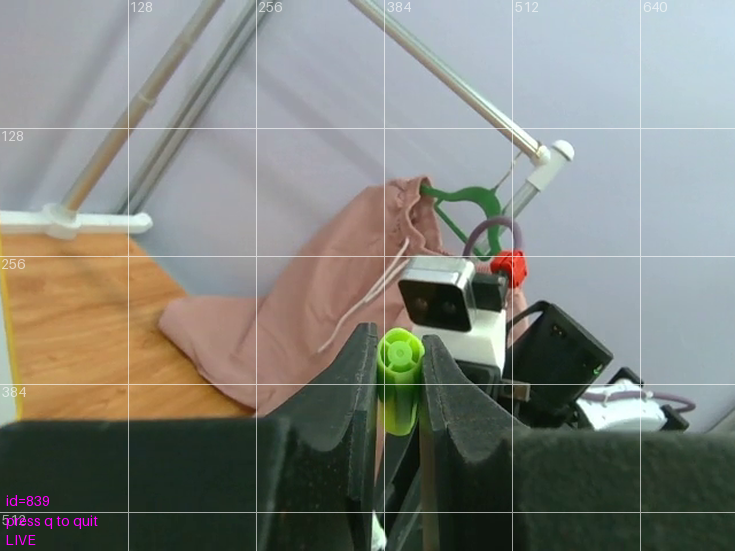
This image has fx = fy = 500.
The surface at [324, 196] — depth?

Approximately 88.1 centimetres.

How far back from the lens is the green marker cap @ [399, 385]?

Approximately 12.0 centimetres.

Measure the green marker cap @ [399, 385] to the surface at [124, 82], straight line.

Approximately 82.5 centimetres.

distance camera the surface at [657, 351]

Approximately 74.5 centimetres.

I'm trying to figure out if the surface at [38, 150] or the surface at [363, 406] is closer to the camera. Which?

The surface at [363, 406].

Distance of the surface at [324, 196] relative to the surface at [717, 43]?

Approximately 64.7 centimetres.

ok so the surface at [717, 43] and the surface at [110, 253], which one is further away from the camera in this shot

The surface at [110, 253].

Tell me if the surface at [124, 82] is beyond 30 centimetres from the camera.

Yes.

